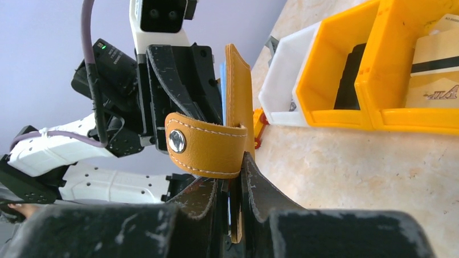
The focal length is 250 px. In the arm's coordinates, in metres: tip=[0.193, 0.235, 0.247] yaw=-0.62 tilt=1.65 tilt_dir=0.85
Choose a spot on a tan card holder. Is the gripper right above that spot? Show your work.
Tan card holder: pixel (239, 82)
Spot straight below the gripper: (426, 247)
Gap right in the picture ~ 0.038 m (measured parallel to the ground, though from here the point appears left of the landing spot)
Gap up in the picture ~ 0.012 m
Picture right, in the arm's axes = (cos(yaw), sin(yaw)) = (cos(-0.62), sin(-0.62)) = (0.814, -0.581)
Picture up, in the arm's axes = (-sin(yaw), cos(yaw)) = (0.581, 0.814)
Move = gap right * picture right + gap up * picture up = 0.038 * (0.814, -0.581) + 0.012 * (0.581, 0.814) = (0.038, -0.012) m
Target = tip + move = (0.193, 0.235) + (0.038, -0.012) = (0.231, 0.223) m
Length of the move = sqrt(0.038**2 + (-0.012)**2) = 0.040 m
Lined up (within 0.02 m)? 0.040 >= 0.02, so no
